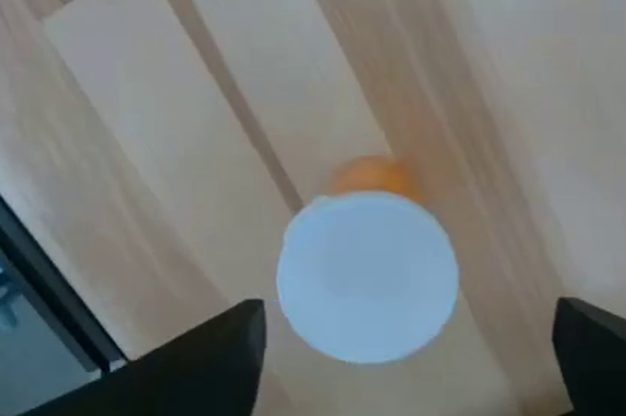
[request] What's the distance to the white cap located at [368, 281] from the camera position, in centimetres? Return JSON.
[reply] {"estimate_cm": 11.7}
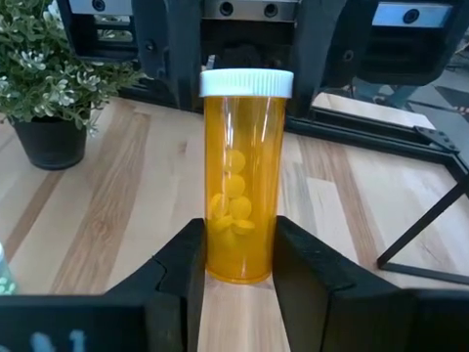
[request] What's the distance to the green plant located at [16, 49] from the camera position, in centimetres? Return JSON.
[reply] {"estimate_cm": 25.0}
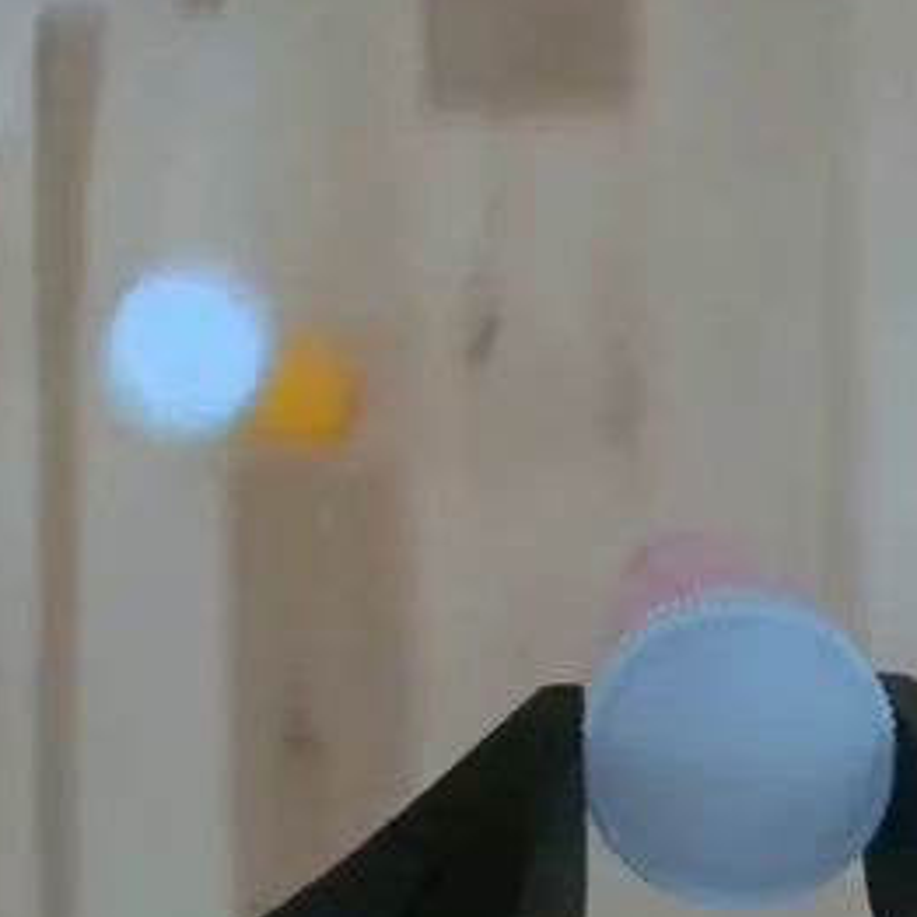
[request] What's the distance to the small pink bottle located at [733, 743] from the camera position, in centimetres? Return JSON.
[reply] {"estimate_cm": 9.2}
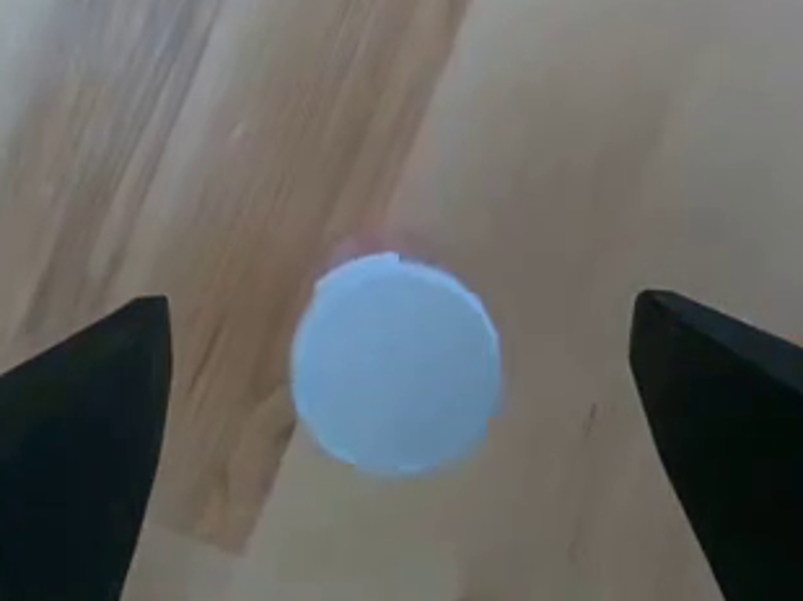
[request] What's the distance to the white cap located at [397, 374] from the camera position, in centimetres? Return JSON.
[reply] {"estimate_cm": 11.1}
